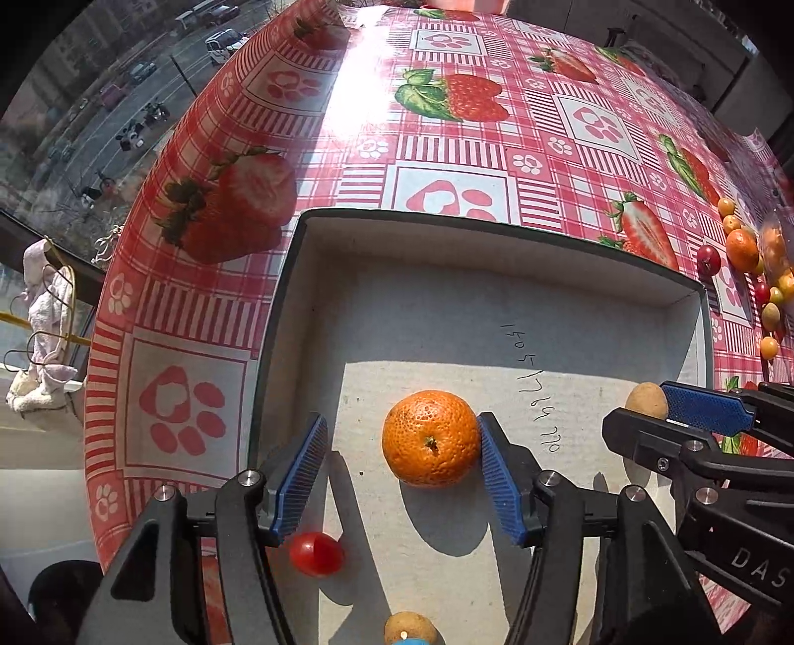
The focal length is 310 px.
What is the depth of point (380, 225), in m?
0.117
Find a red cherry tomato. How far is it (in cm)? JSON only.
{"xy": [315, 554], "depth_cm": 10.1}
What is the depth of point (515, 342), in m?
0.131
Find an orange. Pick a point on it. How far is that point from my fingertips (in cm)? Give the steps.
Where the fingertips would meet: pixel (399, 418), depth ≈ 13.1 cm
Orange: pixel (431, 430), depth ≈ 9.6 cm
Ahead = object depth − fingertip depth = 9.6 − 13.1 = -3.5 cm
Right of the fingertips ≈ 1.0 cm
Down from the fingertips ≈ -0.5 cm
Distance = √(ahead² + right² + down²) = √((-3.5)² + 1.0² + (-0.5)²) = 3.7 cm
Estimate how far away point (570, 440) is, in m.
0.121
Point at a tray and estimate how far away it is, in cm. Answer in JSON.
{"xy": [541, 328], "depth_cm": 13.2}
